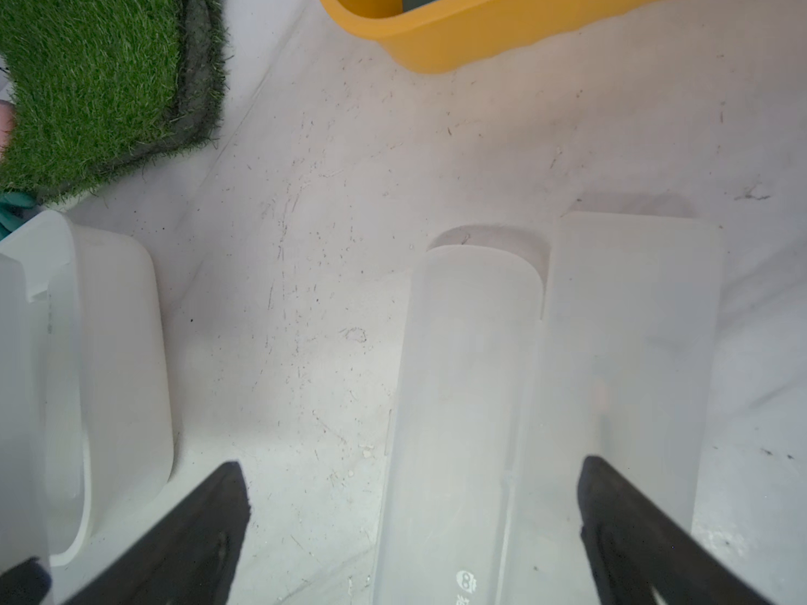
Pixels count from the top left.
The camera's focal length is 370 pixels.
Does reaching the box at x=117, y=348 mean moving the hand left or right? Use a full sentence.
In the photo, the box at x=117, y=348 is found to the left of the gripper.

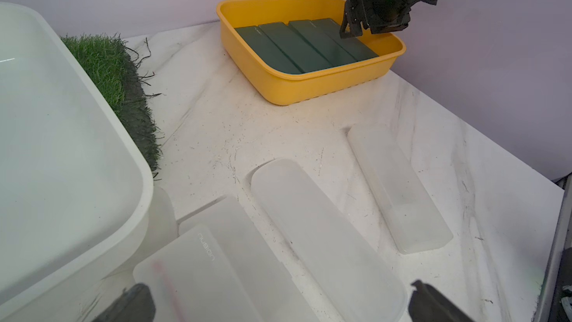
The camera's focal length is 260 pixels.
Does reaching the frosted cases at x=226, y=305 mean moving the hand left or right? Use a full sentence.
In the photo, the frosted cases at x=226, y=305 is found to the left of the gripper.

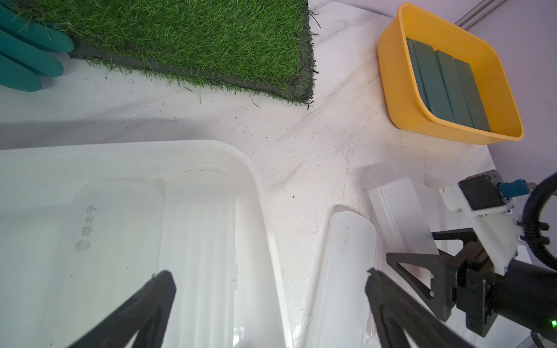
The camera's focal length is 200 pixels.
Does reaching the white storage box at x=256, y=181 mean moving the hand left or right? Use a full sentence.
In the photo, the white storage box at x=256, y=181 is found to the left of the gripper.

